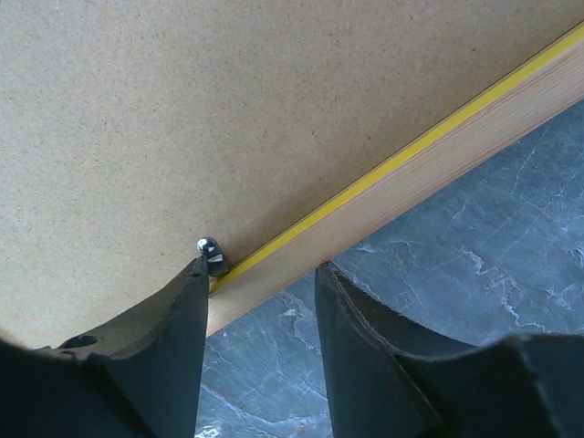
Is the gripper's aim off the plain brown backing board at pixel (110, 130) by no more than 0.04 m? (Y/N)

N

